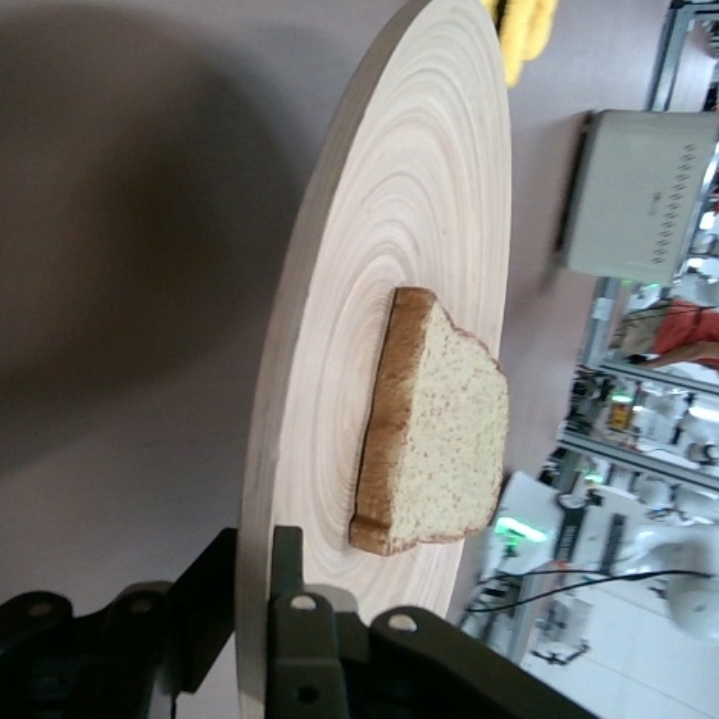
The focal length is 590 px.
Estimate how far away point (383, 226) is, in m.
0.21
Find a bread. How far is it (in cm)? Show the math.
Position in the image: (440, 414)
Edges: (419, 541), (455, 327)
Span in pixels = sqrt((455 - 419)^2 + (541 - 327)^2) = 217 px
Physical span ≈ 9.4 cm
Distance = focal length * physical span / span in pixels = 590 * 9.4 / 217 = 25.6 cm
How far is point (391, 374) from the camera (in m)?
0.24
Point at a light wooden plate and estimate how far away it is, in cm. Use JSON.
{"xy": [405, 206], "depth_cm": 22.7}
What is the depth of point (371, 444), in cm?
23.8
